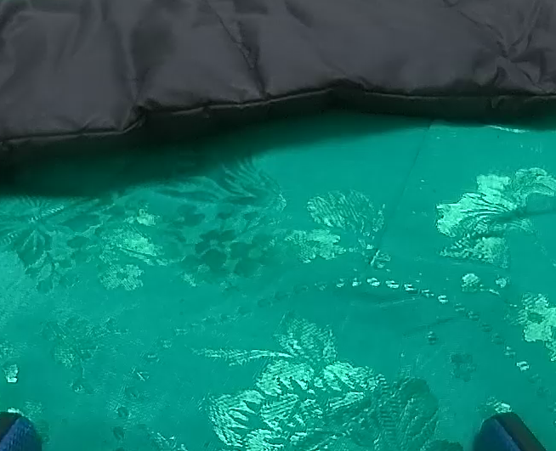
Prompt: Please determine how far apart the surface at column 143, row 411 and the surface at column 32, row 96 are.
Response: About 11.5 centimetres

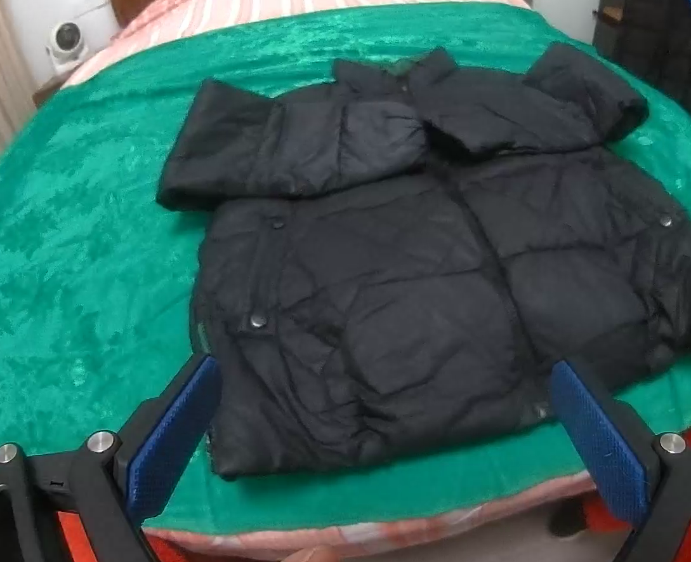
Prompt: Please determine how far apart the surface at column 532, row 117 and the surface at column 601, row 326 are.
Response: About 29.0 centimetres

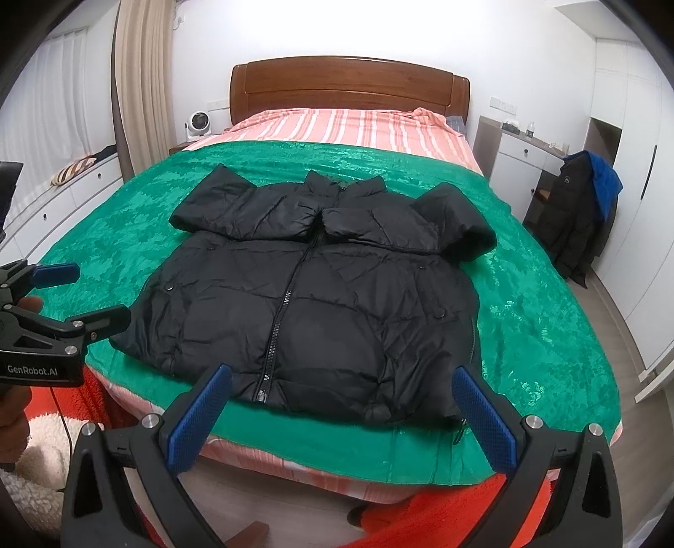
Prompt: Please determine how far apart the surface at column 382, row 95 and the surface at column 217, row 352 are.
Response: About 202.3 centimetres

